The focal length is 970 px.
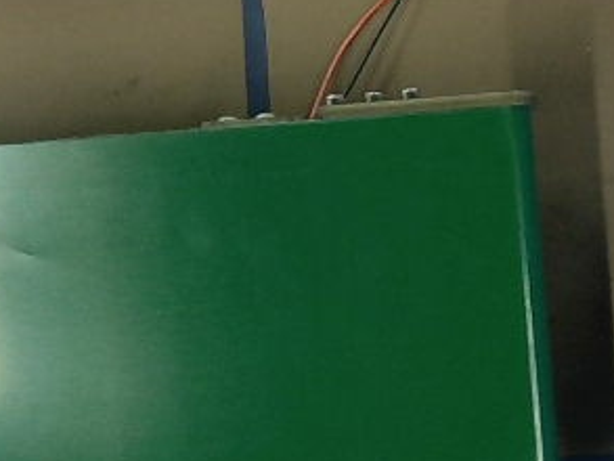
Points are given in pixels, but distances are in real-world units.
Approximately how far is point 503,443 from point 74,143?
196mm

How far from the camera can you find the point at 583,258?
423 mm

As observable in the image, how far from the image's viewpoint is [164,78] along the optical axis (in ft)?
1.447

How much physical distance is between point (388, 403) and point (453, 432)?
0.027 m

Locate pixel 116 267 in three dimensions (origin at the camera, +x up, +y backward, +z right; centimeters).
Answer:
(-1.4, -37.4, -7.2)

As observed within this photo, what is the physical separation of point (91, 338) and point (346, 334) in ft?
0.318

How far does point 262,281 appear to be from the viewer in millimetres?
369

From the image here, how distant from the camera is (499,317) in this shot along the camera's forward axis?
35.9 cm

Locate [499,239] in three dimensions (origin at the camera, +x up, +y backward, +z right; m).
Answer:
(-0.004, -0.359, 0.072)

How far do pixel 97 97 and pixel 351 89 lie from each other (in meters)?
0.113

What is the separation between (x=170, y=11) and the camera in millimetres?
441

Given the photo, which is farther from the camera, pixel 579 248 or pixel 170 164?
pixel 579 248

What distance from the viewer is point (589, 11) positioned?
422 millimetres

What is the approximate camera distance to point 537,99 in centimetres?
42.5

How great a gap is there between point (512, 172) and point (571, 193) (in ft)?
0.251

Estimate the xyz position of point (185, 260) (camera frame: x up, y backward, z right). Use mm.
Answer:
(-12, -371, -46)

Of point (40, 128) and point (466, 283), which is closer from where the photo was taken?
point (466, 283)

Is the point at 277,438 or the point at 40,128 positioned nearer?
the point at 277,438

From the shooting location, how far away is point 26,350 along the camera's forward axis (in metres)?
0.378

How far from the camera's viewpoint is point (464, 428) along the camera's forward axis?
14.13 inches
